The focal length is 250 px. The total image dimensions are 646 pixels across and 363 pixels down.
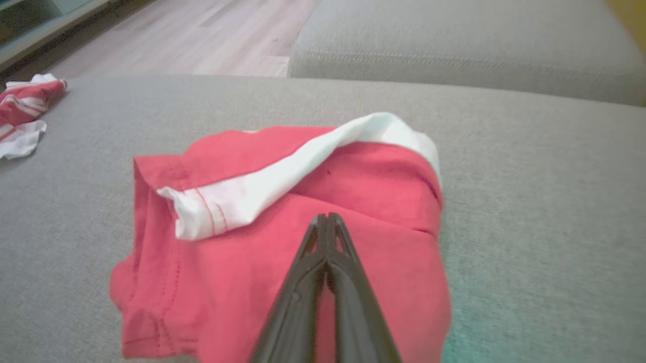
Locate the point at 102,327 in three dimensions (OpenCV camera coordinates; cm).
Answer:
(-13.0, 7.4, 14.1)

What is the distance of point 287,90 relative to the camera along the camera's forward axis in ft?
0.875

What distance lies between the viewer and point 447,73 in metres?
0.362

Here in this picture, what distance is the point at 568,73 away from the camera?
1.045 ft

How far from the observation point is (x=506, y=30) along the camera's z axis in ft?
1.130

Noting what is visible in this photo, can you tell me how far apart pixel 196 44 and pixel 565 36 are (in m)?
1.532

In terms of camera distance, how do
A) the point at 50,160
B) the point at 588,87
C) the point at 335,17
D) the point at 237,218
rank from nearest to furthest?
the point at 237,218, the point at 50,160, the point at 588,87, the point at 335,17

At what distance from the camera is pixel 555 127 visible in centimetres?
19.6

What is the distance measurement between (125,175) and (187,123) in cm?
7.4

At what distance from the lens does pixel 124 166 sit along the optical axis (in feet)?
0.709

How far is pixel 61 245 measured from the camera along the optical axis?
177 mm

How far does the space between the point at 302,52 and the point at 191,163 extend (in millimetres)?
376

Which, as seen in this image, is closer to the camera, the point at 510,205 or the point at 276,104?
the point at 510,205

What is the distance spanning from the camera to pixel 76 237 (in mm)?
179

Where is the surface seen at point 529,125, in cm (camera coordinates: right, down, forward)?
(17.0, -6.3, 20.0)

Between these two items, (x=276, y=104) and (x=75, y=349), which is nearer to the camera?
(x=75, y=349)

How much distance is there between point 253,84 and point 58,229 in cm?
22.4
